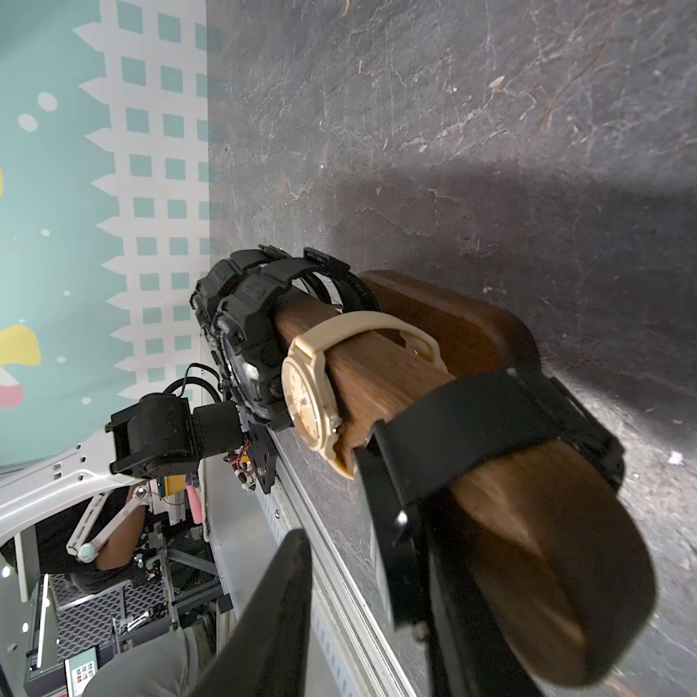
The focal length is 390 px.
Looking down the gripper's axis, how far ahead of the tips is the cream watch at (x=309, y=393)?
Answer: 4.3 centimeters
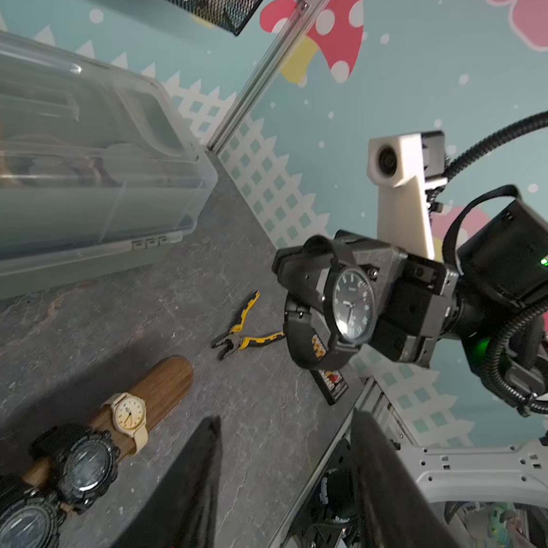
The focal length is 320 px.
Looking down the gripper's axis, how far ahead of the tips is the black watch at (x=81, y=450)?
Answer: 11.5 centimeters
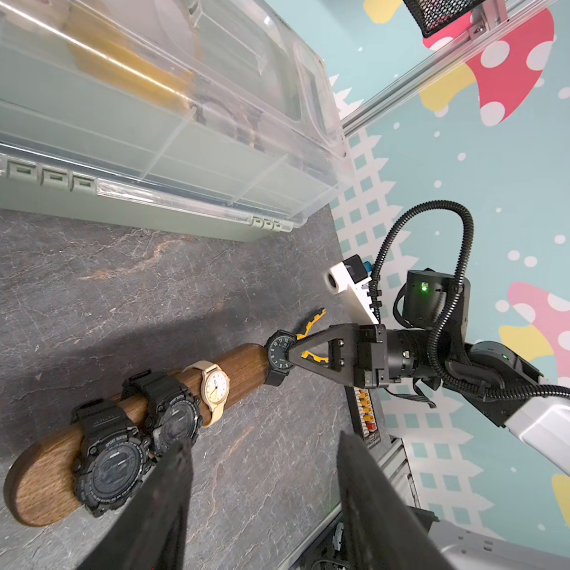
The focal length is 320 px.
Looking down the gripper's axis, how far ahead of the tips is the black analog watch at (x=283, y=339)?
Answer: 25.5 centimeters
